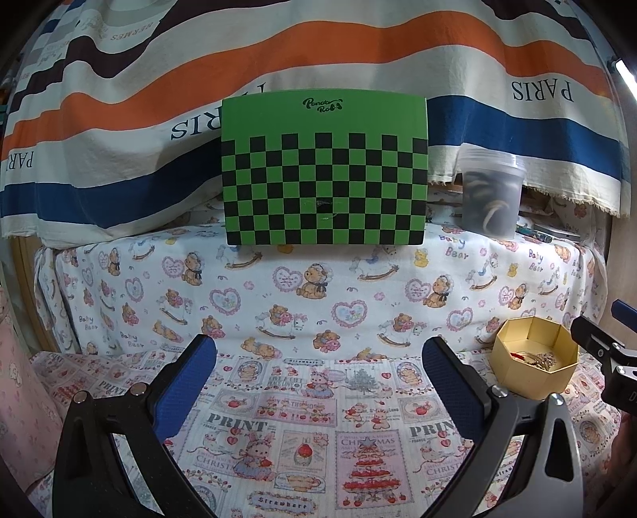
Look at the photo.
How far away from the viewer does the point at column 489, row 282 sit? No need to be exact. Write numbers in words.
twenty-three centimetres
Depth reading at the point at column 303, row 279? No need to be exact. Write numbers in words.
twenty-three centimetres
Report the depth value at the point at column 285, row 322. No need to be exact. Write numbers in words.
twenty-five centimetres
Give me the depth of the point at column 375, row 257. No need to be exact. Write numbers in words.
twenty-three centimetres
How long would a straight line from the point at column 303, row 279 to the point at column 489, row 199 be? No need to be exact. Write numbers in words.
twenty-three centimetres
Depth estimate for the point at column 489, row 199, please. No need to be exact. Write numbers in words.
twenty-two centimetres
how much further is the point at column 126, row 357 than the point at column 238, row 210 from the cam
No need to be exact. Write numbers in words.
six centimetres
